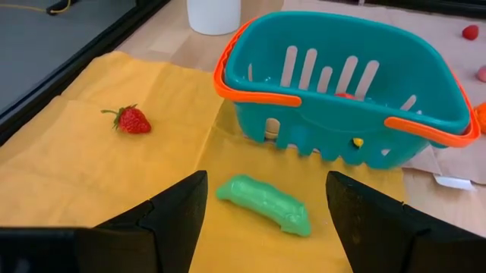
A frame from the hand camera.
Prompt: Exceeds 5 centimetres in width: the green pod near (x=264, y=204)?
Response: No

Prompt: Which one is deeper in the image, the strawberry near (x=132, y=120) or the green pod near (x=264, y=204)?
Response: The strawberry

